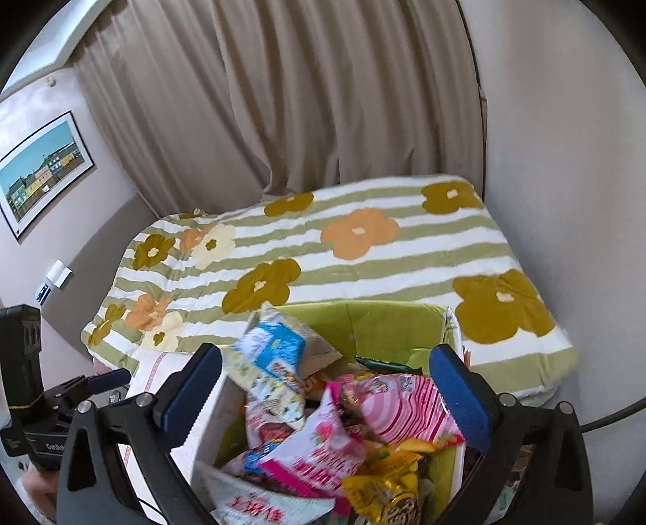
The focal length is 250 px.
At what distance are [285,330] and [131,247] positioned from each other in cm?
153.2

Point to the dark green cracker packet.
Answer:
(382, 364)

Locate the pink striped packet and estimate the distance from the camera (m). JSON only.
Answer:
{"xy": [404, 408], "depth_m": 0.161}

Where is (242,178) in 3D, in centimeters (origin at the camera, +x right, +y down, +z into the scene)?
(-49.0, -59.1, 136.2)

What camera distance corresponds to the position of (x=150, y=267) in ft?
3.62

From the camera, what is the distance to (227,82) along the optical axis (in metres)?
0.90

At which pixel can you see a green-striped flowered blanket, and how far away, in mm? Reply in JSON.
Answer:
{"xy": [363, 259], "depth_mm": 801}

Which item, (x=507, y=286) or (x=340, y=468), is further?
(x=507, y=286)

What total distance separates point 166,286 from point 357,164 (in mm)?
1164

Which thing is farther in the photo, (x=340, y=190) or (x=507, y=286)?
(x=340, y=190)

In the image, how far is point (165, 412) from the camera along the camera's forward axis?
0.205 ft

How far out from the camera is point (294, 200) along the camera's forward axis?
3.907 feet

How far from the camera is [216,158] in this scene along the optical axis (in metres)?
1.26

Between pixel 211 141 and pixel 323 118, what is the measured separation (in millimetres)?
661

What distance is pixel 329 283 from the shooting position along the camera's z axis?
0.78 meters

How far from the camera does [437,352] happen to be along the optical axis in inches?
4.23

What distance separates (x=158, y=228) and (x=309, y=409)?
158.3cm

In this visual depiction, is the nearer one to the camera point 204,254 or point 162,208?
point 204,254

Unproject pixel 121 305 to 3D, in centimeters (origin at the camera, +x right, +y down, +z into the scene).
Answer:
(-98.8, 14.3, 90.8)

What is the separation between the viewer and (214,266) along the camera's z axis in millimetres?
1033
